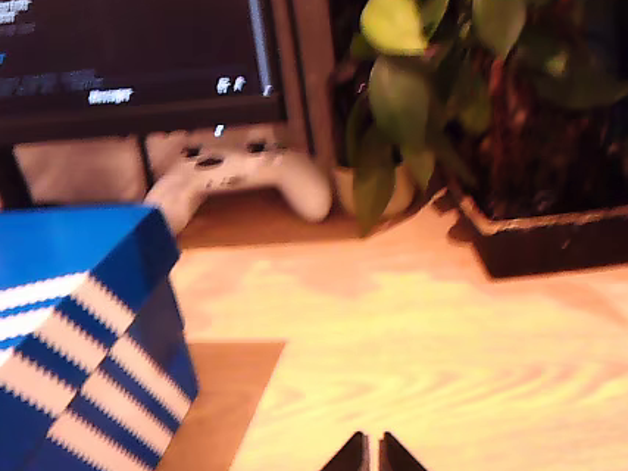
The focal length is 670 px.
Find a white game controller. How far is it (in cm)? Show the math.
Position in the image: (203, 174)
Edges: (148, 193), (327, 178)
Span in pixels = sqrt((327 - 148)**2 + (193 - 178)**2) = 180 px
Real span ~ 15.1 cm
Distance from the camera = focal length * real span / span in pixels = 670 * 15.1 / 180 = 56.2 cm
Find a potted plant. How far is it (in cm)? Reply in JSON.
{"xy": [497, 86], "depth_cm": 44.0}
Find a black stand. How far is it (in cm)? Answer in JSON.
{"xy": [2, 164], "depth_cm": 57.0}
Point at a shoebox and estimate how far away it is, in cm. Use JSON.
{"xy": [40, 380], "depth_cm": 23.7}
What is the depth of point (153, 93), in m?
0.427
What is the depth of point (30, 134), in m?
0.449
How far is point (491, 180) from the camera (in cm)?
48.7
